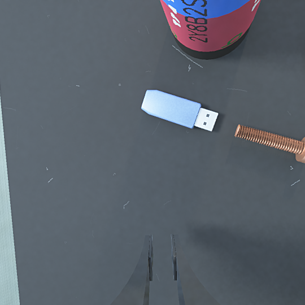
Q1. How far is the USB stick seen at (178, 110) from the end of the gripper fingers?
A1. approximately 8.3 cm

